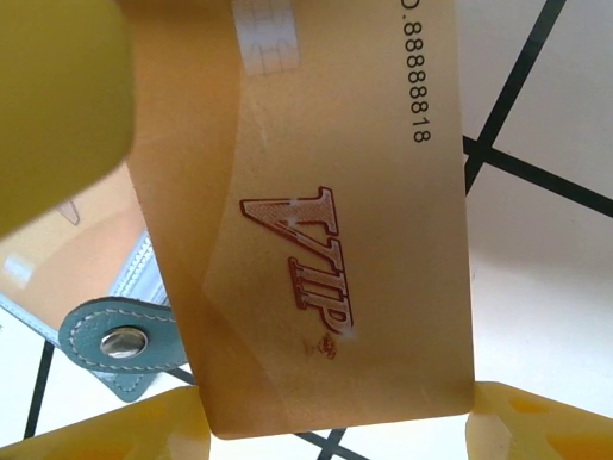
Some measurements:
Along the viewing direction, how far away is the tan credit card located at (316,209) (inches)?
about 3.0 in
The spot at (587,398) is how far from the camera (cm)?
about 12.4 cm
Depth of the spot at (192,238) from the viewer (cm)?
about 7.9 cm
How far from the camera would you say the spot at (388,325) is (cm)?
about 8.3 cm
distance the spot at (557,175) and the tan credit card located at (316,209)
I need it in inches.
about 2.8 in
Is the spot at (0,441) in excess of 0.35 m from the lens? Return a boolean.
false
